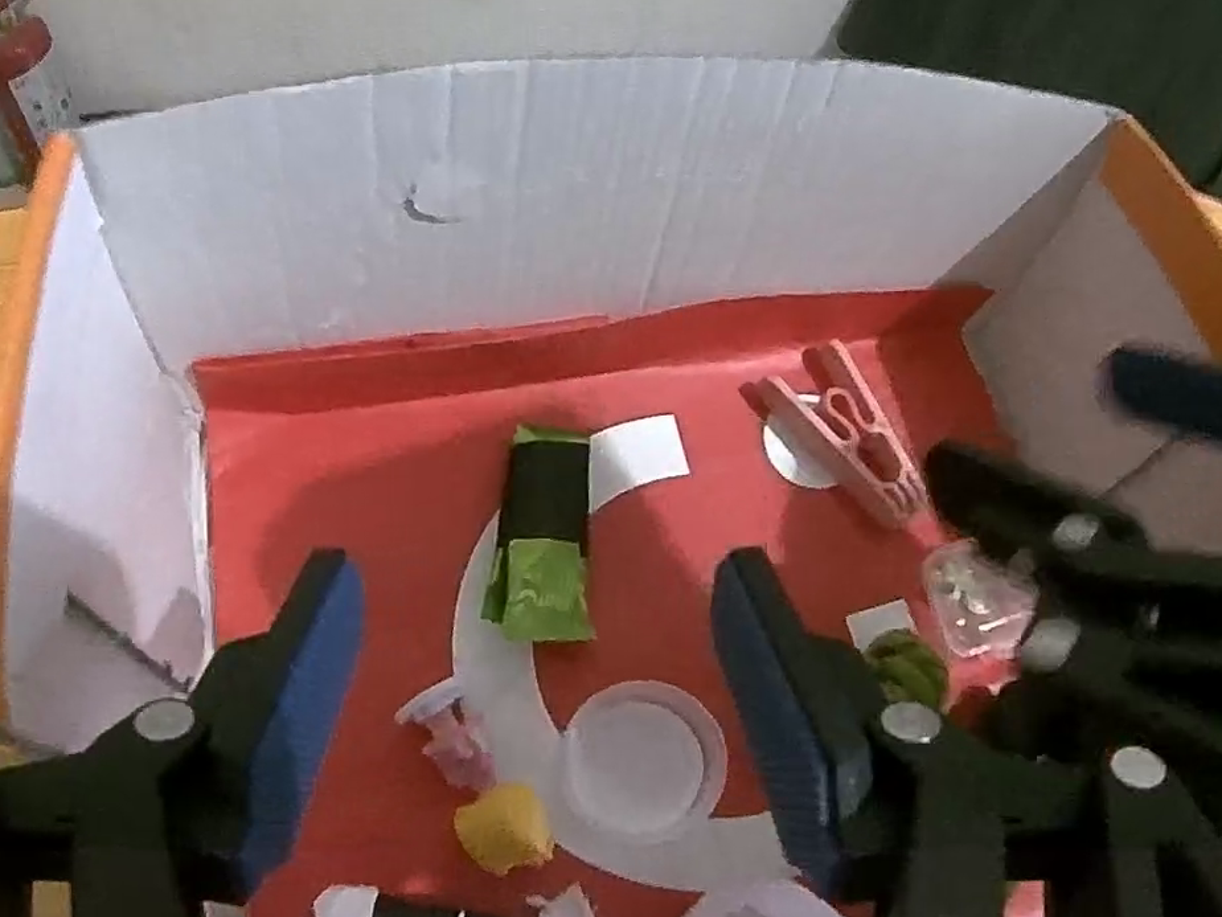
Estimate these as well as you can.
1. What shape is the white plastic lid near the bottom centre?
It is round.
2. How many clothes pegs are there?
Just one
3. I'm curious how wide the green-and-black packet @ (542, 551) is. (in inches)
Around 0.9 in.
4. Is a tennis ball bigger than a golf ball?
Yes, a tennis ball is bigger than a golf ball.
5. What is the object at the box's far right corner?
It is a pink clothes peg.
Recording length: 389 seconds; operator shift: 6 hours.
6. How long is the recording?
The recording is 389 seconds long.
